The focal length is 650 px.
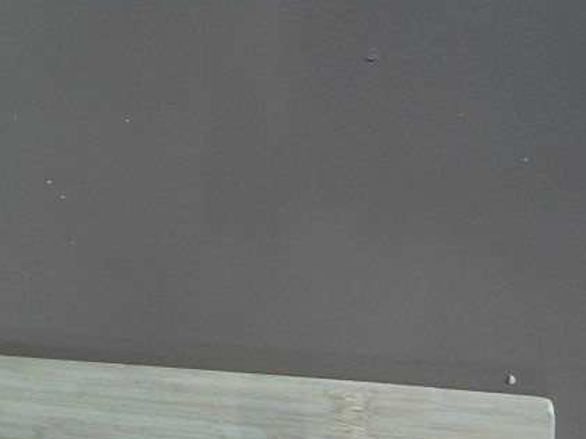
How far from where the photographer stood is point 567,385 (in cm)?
28.1

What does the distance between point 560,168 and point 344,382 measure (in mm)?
137

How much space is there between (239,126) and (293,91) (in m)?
0.03

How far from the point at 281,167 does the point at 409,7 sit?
0.10 meters

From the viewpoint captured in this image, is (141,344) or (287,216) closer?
(287,216)

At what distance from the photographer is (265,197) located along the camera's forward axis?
0.32 metres

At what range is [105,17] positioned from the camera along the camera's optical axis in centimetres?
34.4

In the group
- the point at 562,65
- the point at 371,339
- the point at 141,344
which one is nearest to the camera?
the point at 562,65

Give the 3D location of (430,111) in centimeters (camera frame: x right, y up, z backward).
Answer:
(6.4, 5.1, -29.6)

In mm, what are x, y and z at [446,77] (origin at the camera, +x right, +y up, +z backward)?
(71, 66, -294)

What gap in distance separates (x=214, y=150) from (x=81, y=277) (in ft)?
0.33

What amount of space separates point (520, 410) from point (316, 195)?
0.13 metres

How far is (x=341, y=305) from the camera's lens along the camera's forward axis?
0.31 meters

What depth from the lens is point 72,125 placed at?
351 mm

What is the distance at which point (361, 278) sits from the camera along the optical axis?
30.7 cm

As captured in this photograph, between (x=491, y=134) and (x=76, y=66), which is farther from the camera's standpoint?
(x=76, y=66)

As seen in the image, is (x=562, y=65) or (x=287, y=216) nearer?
(x=562, y=65)

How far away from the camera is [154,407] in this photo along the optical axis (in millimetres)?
320

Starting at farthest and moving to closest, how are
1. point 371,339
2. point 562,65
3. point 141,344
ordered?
point 141,344 → point 371,339 → point 562,65

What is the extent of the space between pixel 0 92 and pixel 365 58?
0.668ft

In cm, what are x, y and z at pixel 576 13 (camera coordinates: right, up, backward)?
(12.6, 9.2, -27.7)

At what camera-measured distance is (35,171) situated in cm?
35.8

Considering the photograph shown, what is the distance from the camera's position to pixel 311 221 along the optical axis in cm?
31.4
